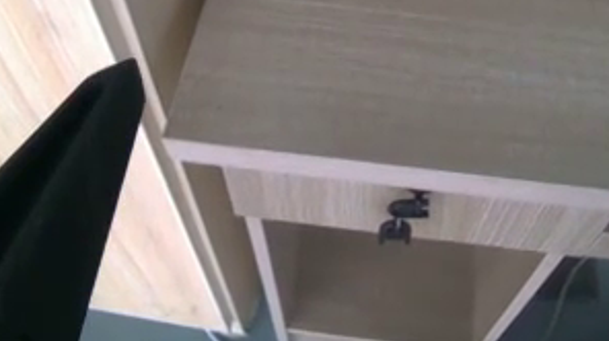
Distance from camera to the point at (387, 177): does it exceed 1000 mm?
A) Yes
B) No
Answer: B
How far away does the point at (340, 85) sit from the point where this was shot?
A) 461 mm
B) 214 mm
Answer: A
Is the point at (190, 222) more than 300 mm from where the picture was taken?
A) Yes
B) No
Answer: A
Let me check the distance from the point at (383, 124) to the point at (494, 155).
A) 74 mm
B) 109 mm
C) 161 mm
D) 50 mm
Answer: A
depth from camera for the point at (383, 124)
A) 446 mm
B) 899 mm
C) 221 mm
D) 109 mm
Answer: A
camera to the point at (81, 132) longer than camera to the point at (494, 155)?
A) No
B) Yes
Answer: A
What distance separates the point at (303, 33) from the camera?
A) 227 mm
B) 483 mm
Answer: B
